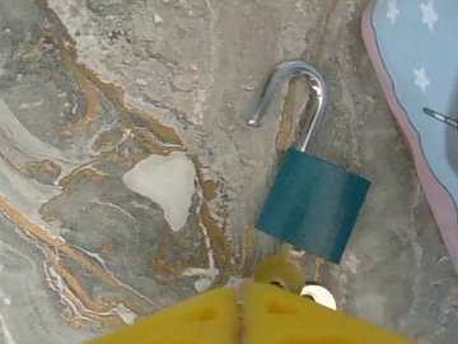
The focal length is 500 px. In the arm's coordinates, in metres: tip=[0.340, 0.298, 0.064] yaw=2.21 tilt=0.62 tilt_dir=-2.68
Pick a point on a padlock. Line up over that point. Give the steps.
Padlock: at (314, 201)
Spot straight below the gripper: (220, 275)
Error right in the image ~ 0.026 m
Error up in the image ~ 0.020 m
Image right, in the arm's axes = (cos(yaw), sin(yaw)) = (cos(2.21), sin(2.21)) = (-0.597, 0.803)
Image up, in the arm's axes = (-sin(yaw), cos(yaw)) = (-0.803, -0.597)
Move = error right * image right + error up * image up = 0.026 * (-0.597, 0.803) + 0.020 * (-0.803, -0.597) = (-0.032, 0.009) m
Goal = tip + move = (0.340, 0.298) + (-0.032, 0.009) = (0.308, 0.307) m
Length of the move = sqrt((-0.032)**2 + 0.009**2) = 0.033 m
Lined up before the move (within 0.02 m)? 0.033 >= 0.02, so no
